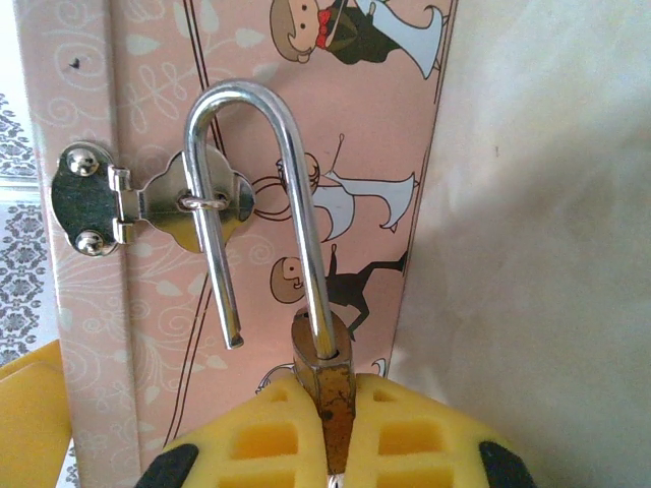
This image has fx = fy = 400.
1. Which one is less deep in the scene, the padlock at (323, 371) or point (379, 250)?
the padlock at (323, 371)
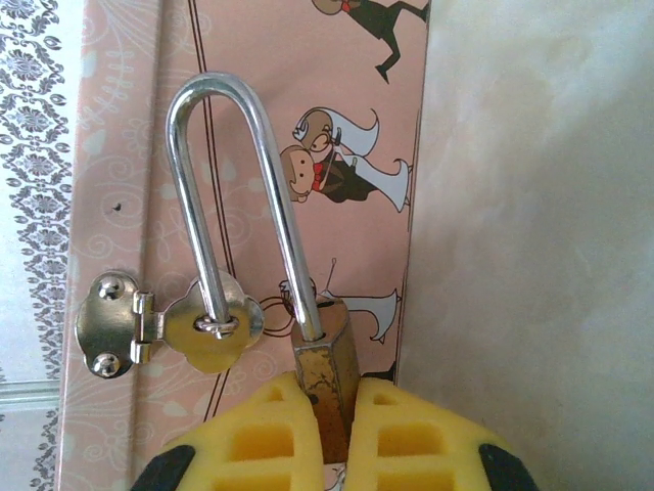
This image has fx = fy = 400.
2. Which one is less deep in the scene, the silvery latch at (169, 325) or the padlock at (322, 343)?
the padlock
